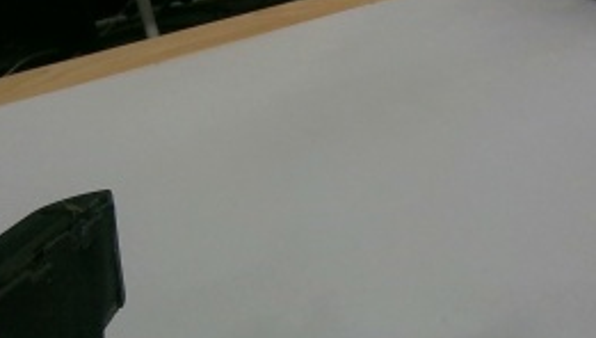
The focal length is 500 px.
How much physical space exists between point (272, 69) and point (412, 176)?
15.4 cm

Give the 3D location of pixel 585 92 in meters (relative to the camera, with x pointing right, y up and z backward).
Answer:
(0.188, 0.050, -0.319)

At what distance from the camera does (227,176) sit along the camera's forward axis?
28.1cm

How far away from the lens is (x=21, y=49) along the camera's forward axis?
1775mm

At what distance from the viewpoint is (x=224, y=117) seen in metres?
0.33

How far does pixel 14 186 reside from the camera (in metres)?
0.29

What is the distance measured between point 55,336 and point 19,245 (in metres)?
0.01

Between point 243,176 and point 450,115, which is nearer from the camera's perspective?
point 243,176

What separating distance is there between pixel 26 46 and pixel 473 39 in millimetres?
1766

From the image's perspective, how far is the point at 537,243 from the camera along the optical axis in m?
0.23

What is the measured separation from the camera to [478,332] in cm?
19.2

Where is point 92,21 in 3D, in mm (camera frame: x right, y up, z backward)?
(-631, 451, -1571)

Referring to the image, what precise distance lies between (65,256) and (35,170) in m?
0.26

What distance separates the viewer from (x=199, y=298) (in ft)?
0.71

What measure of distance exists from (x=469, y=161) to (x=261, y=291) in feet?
0.46

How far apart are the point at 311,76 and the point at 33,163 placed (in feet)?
0.62

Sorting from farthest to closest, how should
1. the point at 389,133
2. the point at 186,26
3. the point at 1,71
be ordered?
1. the point at 186,26
2. the point at 1,71
3. the point at 389,133

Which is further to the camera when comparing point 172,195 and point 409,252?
point 172,195

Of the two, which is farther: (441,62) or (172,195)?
(441,62)

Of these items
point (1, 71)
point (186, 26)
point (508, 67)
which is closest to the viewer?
point (508, 67)

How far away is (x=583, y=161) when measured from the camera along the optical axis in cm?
26.6

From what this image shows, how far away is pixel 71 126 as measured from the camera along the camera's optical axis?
0.33 m

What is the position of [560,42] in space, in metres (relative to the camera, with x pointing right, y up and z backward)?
(0.200, 0.096, -0.374)
